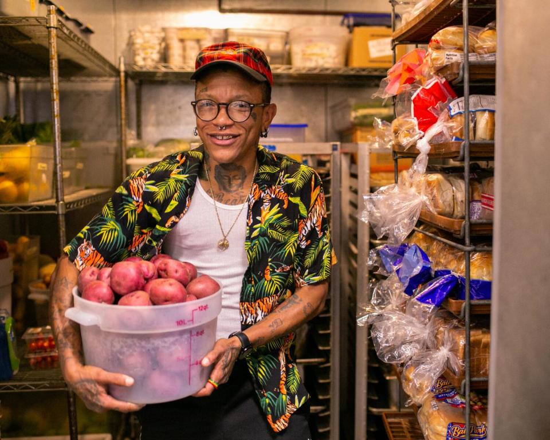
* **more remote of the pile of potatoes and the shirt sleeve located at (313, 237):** the shirt sleeve
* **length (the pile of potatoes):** 0.24 meters
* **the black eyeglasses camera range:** 1.71 meters
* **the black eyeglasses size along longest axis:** 0.15 meters
